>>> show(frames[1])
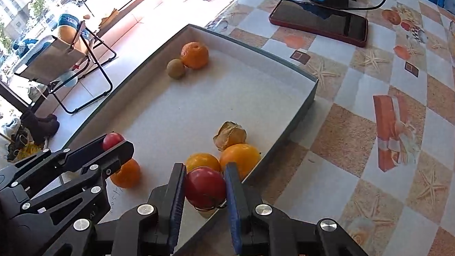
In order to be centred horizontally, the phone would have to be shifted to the left.
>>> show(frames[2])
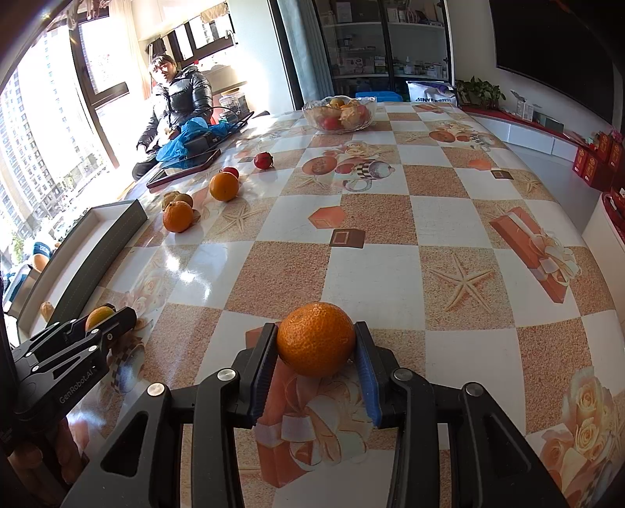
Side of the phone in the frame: left.
